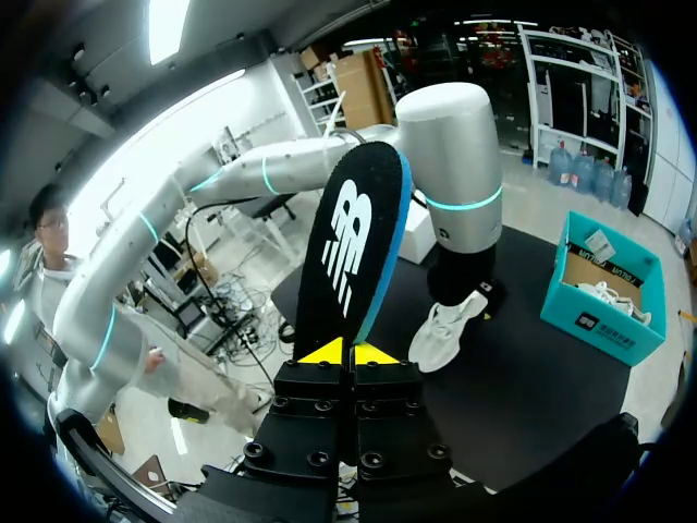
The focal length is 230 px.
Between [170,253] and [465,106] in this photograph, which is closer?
[465,106]

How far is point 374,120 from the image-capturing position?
9.943 feet

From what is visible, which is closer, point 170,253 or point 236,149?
point 236,149

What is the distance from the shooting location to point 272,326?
68.18 inches

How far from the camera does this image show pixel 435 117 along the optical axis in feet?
0.51

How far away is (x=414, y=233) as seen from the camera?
61.5 cm

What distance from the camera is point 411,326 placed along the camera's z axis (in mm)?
566

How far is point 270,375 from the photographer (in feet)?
4.62

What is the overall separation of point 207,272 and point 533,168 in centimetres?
422.9

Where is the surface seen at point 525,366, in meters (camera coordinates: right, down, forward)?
(0.402, 0.251, 0.371)

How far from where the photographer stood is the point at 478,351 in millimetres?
450

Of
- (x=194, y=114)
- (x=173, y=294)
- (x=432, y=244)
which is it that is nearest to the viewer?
(x=432, y=244)

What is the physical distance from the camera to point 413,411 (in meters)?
0.07

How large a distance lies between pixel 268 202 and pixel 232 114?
358.6cm

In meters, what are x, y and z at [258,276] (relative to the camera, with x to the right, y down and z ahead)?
(-0.976, 0.202, 2.319)

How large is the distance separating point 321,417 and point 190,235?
3938 millimetres

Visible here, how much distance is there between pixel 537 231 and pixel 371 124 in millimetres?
2753
